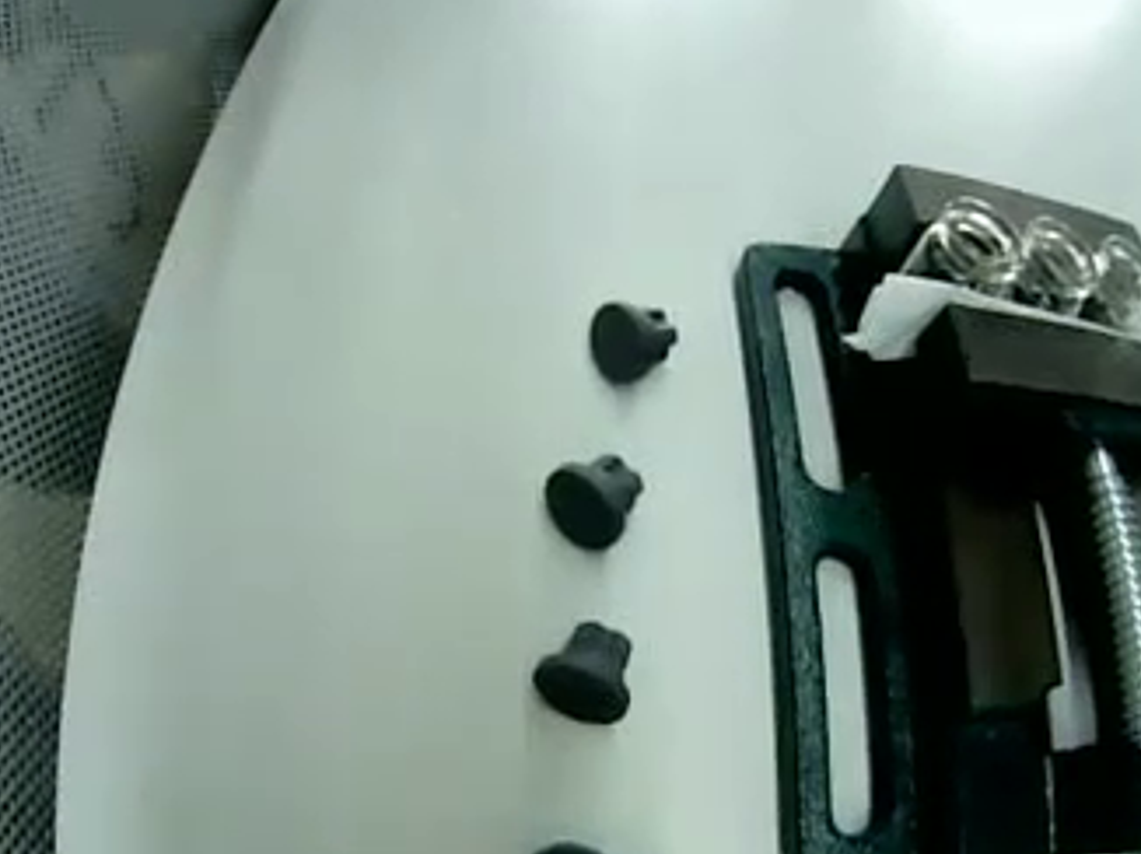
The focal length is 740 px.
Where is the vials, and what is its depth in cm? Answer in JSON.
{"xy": [1058, 264], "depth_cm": 12.3}
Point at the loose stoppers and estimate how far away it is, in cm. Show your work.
Position in the image: (596, 498)
Endpoints: (560, 532), (624, 467)
Span in pixels = √((624 - 560)² + (532 - 467)²) = 91 px
Real span ≈ 1.8 cm
Distance from the camera = focal length × real span / span in pixels = 740 × 1.8 / 91 = 14.6 cm
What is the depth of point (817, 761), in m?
0.134
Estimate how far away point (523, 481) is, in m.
0.159
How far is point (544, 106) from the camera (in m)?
0.203
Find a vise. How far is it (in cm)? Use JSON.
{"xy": [817, 617], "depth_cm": 14.4}
